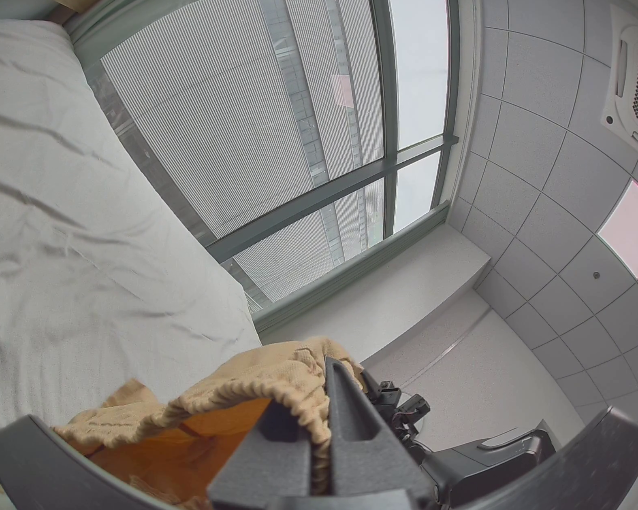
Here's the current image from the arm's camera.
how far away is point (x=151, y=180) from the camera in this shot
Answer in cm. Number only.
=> 96.1
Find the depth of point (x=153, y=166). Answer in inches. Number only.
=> 36.2
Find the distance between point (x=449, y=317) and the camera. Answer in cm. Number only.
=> 260.1
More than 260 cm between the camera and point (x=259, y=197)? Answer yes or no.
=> no
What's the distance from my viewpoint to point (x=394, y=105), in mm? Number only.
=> 1366
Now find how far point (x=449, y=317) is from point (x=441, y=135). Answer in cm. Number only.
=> 235.3
